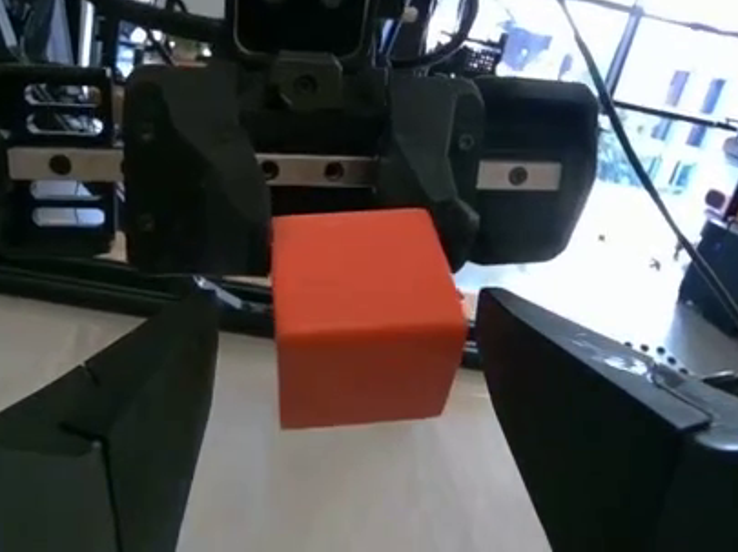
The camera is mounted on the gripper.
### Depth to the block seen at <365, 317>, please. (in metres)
0.092 metres.

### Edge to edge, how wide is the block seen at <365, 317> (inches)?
1.2 inches.

